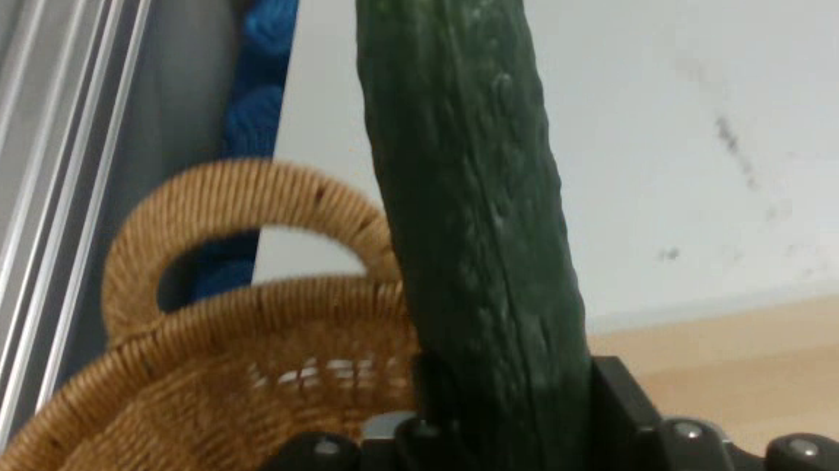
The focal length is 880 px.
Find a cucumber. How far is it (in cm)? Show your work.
Position in the image: (467, 178)
Edge pixels: (393, 235), (560, 203)
Size in pixels = √((560 - 393)² + (235 - 203)²) = 170 px
Physical size ≈ 3.0 cm
Depth = focal length · physical size / size in pixels = 880 · 3.0 / 170 = 15.5 cm
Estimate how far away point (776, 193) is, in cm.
39.0
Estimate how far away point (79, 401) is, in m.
0.318
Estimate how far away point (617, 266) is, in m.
0.391
